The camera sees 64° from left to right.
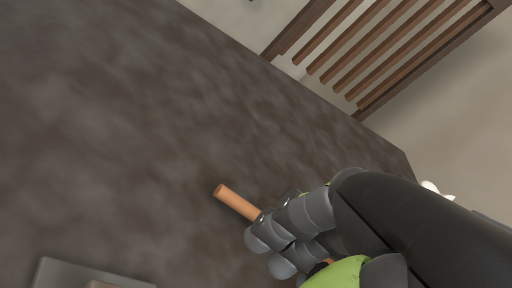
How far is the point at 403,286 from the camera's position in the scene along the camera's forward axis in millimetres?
80

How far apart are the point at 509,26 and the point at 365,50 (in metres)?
0.763

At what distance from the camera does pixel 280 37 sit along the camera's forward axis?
54.49 inches

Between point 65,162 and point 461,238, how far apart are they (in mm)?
334

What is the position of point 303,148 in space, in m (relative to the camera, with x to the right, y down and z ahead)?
(0.075, 0.007, 0.639)

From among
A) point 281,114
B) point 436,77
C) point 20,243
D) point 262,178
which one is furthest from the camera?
point 436,77

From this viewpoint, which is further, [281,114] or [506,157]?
[506,157]

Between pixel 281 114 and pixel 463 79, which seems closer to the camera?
pixel 281 114

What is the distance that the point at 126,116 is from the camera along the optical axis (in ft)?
1.393

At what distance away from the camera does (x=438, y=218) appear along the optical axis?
88mm

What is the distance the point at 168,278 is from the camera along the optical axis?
34.3 cm

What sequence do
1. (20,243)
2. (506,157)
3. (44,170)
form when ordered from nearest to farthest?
(20,243), (44,170), (506,157)

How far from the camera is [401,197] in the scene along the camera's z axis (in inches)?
4.02

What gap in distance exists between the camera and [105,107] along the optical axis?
16.24 inches

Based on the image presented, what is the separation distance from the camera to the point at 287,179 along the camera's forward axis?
555 mm

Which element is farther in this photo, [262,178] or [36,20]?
[262,178]

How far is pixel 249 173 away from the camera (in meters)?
0.506

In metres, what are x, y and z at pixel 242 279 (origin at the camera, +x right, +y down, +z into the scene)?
(-0.013, 0.132, 0.396)

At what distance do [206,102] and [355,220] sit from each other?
445 mm

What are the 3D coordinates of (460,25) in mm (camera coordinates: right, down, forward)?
(710, -411, 1410)

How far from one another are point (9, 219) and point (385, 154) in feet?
2.403

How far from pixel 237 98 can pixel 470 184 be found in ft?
3.906

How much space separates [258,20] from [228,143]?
1.963 metres
